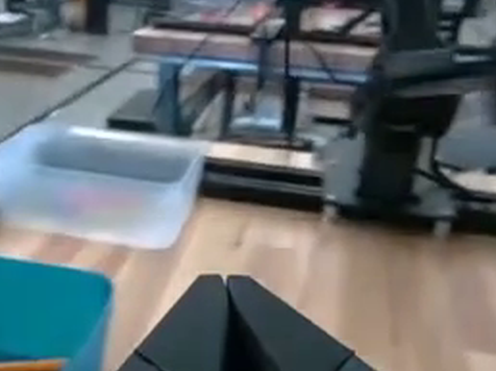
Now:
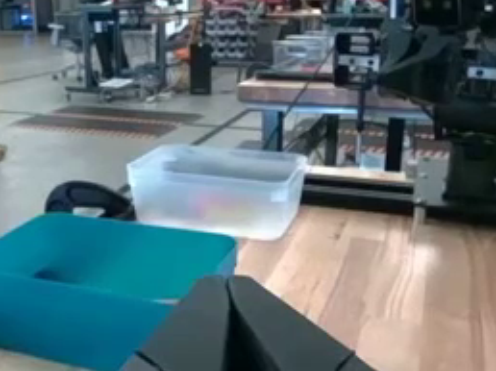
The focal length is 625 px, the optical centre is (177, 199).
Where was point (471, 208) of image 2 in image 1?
[386, 208]
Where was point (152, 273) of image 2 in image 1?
[4, 316]
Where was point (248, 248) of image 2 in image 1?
[134, 262]
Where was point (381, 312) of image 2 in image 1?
hidden
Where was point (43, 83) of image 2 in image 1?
out of view
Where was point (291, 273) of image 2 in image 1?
hidden
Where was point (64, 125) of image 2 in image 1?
out of view
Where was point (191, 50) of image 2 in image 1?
out of view
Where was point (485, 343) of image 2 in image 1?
out of view
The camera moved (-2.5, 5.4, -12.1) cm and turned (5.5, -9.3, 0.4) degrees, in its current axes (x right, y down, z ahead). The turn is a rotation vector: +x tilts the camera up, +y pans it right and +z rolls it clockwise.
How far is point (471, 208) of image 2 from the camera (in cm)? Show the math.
In image 1: (386, 208)
Lens distortion: small
Without the rotation = (386, 208) rotated by (-5.5, 9.3, -0.4) degrees = (508, 269)
Disparity in y = 269 − 208 = 61 px
Pixels from centre = 269 − 199 = 70 px
Depth = (focal length × move down − pixels from centre × move ahead) ÷ disparity = (625 × 5.4 − 70 × (-12.1)) ÷ 61 = (3375 − (-847)) ÷ 61 = 4222 ÷ 61 = 69.2 cm
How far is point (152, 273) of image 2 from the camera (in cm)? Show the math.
In image 1: (4, 316)
Lens distortion: small
Without the rotation = (4, 316) rotated by (-5.5, 9.3, -0.4) degrees = (108, 376)
Disparity in y = 376 − 273 = 103 px
Pixels from centre = 376 − 199 = 177 px
Depth = (focal length × move down − pixels from centre × move ahead) ÷ disparity = (625 × 5.4 − 177 × (-12.1)) ÷ 103 = (3375 − (-2141.7)) ÷ 103 = 5516.7 ÷ 103 = 53.6 cm
